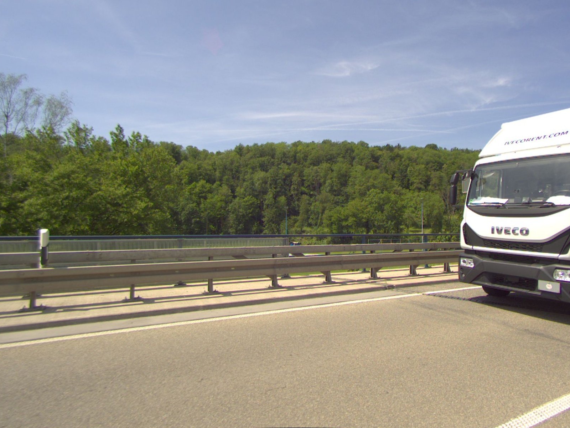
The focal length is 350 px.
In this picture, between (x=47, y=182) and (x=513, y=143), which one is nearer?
(x=513, y=143)

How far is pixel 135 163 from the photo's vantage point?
2286 cm

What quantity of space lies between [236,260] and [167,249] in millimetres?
1213

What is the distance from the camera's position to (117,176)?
20.9 m

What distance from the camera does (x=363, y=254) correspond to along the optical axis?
26.2 ft

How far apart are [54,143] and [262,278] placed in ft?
66.6

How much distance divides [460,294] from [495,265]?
869 mm

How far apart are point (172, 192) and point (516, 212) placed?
74.2ft

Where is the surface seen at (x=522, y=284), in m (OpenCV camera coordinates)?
(5.13, 1.46, 7.34)

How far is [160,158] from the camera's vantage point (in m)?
24.5

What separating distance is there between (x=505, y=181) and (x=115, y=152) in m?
23.5

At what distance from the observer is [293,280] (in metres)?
7.64

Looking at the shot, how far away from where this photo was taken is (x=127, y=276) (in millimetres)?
5743

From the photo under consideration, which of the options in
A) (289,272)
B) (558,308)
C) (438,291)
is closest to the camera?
(558,308)

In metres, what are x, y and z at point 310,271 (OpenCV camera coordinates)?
(0.65, 1.43, 9.02)

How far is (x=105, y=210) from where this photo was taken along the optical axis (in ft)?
79.0

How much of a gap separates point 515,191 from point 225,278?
22.3 feet

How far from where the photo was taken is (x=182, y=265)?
20.2 ft

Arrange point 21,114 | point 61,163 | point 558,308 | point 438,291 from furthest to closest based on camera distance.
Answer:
point 21,114 → point 61,163 → point 438,291 → point 558,308

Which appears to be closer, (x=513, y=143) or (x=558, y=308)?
(x=558, y=308)

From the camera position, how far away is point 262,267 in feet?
22.3

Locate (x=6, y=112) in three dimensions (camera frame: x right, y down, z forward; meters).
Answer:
(-23.02, -8.08, 30.26)

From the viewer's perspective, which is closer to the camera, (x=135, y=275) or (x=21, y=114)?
(x=135, y=275)
